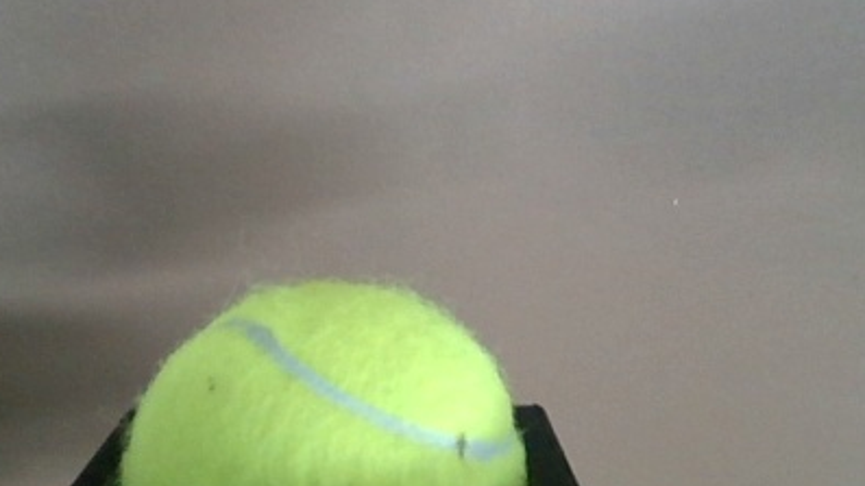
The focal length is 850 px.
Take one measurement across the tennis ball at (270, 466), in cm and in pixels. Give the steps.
Actual size ≈ 5.7 cm
Endpoints: (123, 466), (524, 466)
Size in pixels = 524 - 123 = 401 px
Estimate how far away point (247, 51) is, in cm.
30.0
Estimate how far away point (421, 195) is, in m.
0.325
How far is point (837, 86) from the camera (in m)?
0.321
